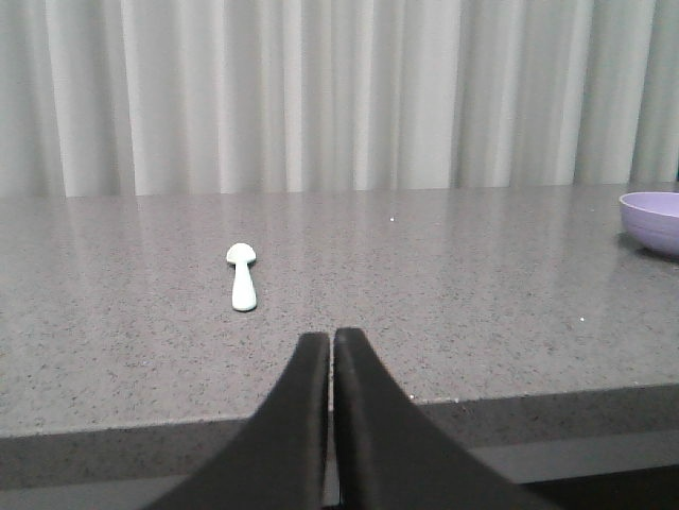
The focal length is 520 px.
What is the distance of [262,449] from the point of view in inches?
2.85

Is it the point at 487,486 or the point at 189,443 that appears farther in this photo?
the point at 189,443

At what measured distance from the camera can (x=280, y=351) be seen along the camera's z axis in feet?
1.311

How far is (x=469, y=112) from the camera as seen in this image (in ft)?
3.210

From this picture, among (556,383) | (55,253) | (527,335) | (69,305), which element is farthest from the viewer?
(55,253)

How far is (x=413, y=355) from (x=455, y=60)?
668mm

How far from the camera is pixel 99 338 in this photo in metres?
0.418

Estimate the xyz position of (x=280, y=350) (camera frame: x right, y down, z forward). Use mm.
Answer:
(-36, 89, 400)

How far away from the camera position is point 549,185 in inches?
39.73

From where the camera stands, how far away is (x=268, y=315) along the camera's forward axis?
0.457 meters

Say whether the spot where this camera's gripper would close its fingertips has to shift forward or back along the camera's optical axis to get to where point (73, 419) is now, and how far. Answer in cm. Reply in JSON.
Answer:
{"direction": "forward", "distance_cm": 20.2}

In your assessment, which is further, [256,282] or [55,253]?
[55,253]

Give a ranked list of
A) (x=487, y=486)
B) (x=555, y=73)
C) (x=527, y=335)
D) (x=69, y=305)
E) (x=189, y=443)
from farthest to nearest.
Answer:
(x=555, y=73)
(x=69, y=305)
(x=527, y=335)
(x=189, y=443)
(x=487, y=486)

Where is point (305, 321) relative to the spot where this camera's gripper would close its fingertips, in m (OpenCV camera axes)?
(-0.019, 0.045, 0.325)

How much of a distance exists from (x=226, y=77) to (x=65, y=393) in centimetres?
64.2

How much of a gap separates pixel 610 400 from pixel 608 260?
0.276 meters

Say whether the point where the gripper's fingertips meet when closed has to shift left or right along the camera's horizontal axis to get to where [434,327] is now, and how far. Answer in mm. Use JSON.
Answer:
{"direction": "right", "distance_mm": 88}

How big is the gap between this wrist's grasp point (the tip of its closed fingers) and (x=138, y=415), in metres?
0.250

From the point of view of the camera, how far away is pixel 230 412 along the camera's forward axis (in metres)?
0.329

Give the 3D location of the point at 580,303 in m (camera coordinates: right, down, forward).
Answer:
(0.231, 0.065, 0.484)

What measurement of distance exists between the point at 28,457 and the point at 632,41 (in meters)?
1.080

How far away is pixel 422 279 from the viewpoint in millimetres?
537

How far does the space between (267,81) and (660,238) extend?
0.637 m

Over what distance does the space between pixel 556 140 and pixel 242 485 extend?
1.051m

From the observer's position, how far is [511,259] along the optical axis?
0.598 meters

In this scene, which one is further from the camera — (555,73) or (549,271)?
(555,73)

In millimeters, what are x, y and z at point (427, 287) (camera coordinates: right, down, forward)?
(98, 54, 521)
